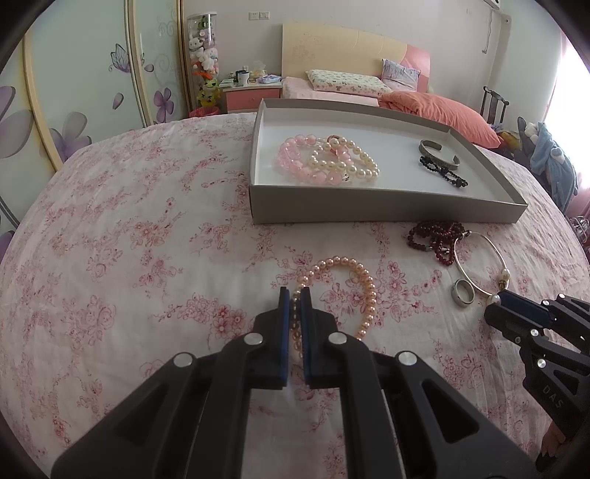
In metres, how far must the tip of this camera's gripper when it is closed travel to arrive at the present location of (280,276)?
0.02

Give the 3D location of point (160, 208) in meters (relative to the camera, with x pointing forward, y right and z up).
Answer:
(0.173, -0.117, 0.028)

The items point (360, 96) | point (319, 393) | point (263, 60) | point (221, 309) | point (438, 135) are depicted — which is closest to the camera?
point (319, 393)

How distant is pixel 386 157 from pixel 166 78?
1.82 m

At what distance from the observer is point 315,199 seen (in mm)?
148

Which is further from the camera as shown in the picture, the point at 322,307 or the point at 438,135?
the point at 438,135

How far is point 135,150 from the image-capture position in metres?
0.25

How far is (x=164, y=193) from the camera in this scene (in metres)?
0.18

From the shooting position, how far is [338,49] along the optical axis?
144.5 centimetres

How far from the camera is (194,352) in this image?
10.5 centimetres

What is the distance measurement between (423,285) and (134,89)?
5.096 feet

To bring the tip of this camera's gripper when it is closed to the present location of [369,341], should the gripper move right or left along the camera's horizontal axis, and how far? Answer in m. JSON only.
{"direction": "right", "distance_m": 0.043}

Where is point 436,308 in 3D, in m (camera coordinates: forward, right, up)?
(0.127, 0.097, -0.046)

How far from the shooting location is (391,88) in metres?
1.51

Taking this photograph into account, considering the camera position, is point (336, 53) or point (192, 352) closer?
point (192, 352)

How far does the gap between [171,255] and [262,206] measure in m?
0.07

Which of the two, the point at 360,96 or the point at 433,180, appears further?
the point at 360,96

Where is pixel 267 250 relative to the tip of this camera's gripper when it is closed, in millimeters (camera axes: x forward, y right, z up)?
(21, -18, 28)

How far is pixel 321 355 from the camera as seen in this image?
7.0 cm

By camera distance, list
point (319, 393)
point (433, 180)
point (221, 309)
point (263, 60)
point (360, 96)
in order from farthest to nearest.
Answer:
point (263, 60), point (360, 96), point (433, 180), point (221, 309), point (319, 393)

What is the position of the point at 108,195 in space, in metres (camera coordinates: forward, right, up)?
(0.185, -0.205, 0.050)

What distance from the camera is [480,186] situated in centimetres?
23.4

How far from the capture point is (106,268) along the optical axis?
131mm

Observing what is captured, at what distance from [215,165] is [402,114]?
28.8 centimetres

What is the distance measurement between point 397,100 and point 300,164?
1303 mm

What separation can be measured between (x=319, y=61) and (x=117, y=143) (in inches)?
77.60

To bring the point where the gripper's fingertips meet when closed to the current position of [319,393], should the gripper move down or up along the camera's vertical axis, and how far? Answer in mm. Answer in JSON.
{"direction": "down", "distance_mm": 43}
